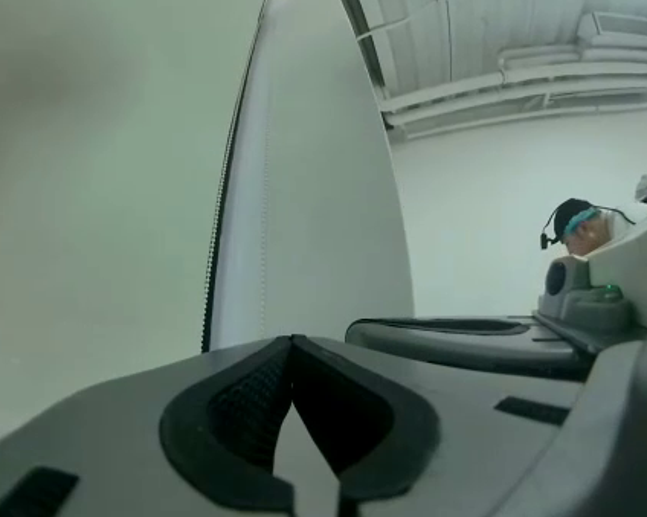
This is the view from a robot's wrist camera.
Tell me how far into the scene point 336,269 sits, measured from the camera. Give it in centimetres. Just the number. 22.0
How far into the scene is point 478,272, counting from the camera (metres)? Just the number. 1.411
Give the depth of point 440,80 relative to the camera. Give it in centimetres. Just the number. 148.3
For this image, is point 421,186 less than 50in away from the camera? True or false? False.
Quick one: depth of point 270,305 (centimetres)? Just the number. 23.9
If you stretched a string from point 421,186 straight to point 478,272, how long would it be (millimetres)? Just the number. 726
